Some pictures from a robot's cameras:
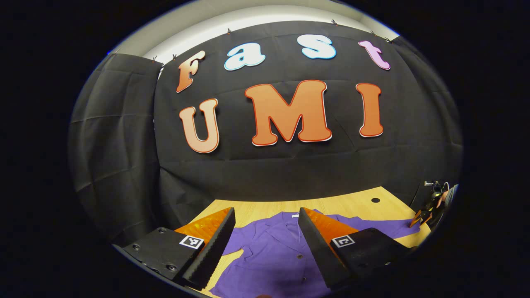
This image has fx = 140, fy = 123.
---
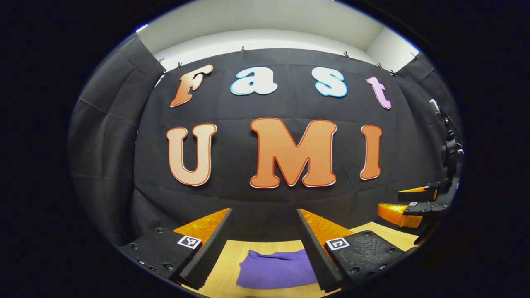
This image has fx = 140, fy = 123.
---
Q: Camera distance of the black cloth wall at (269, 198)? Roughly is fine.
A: 16 inches.
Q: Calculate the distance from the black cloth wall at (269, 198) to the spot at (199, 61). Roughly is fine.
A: 33 inches.
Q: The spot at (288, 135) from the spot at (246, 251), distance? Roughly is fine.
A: 22 inches.
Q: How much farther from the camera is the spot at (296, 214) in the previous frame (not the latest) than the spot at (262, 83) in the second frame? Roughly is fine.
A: 8 inches.
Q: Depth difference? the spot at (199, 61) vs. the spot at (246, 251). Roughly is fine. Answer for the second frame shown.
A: 4 inches.
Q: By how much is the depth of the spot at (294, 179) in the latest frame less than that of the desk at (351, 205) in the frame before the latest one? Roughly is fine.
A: 7 inches.
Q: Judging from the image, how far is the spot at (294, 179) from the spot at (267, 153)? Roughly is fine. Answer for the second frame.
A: 5 inches.
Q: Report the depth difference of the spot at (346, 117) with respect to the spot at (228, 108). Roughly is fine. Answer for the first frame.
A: -5 inches.
